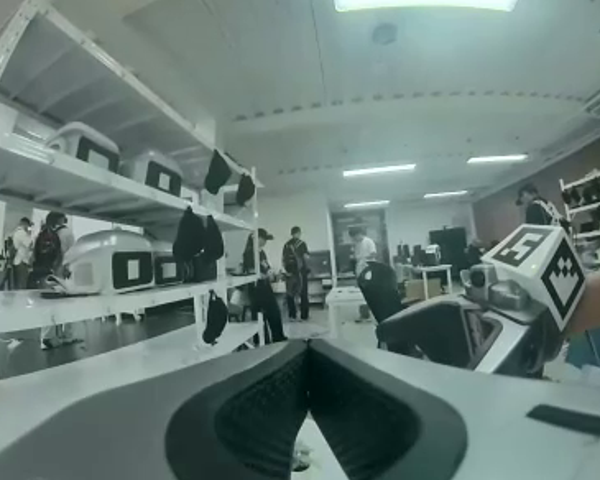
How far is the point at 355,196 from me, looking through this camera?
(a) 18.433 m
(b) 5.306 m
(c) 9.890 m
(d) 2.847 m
b
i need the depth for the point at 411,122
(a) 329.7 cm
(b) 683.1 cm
a
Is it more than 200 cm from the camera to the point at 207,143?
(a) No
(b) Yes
a
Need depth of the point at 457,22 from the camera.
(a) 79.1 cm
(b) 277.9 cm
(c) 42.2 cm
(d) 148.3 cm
d
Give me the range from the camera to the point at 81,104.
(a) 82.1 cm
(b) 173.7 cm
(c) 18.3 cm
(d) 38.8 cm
a
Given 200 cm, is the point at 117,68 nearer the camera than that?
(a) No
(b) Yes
b
